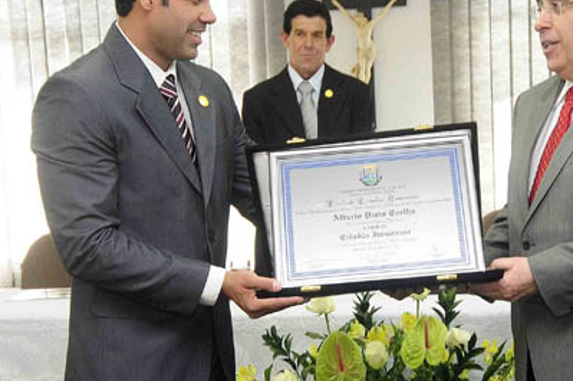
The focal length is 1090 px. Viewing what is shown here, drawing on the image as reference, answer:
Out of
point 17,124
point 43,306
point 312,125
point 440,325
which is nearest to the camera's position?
point 440,325

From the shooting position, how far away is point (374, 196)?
7.14ft

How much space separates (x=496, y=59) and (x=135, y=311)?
13.2ft

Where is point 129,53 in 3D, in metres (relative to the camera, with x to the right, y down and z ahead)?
(-0.29, -0.25, 2.09)

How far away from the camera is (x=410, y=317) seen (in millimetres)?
2464

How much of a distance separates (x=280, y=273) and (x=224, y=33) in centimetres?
396

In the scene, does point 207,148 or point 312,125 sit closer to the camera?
point 207,148

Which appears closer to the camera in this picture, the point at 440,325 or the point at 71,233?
the point at 71,233

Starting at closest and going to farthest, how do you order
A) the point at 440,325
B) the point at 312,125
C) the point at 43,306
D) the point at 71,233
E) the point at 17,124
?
the point at 71,233 → the point at 440,325 → the point at 43,306 → the point at 312,125 → the point at 17,124

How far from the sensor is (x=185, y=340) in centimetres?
207

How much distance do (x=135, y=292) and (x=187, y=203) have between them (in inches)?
8.1

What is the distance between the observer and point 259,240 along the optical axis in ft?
7.43

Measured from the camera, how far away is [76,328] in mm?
2100

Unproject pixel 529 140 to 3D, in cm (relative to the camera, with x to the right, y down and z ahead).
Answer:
(49, -10, 217)

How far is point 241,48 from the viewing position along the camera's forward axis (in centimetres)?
595

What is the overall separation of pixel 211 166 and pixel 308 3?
2.27 meters

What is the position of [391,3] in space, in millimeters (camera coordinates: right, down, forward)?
(547, -969, 5703)

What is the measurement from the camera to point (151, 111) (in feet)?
6.72

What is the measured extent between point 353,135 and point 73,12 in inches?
165

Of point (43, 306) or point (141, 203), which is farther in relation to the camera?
point (43, 306)

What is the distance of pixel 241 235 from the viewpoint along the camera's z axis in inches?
242

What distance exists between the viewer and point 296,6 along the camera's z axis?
4278 mm

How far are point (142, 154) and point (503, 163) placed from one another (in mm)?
3989
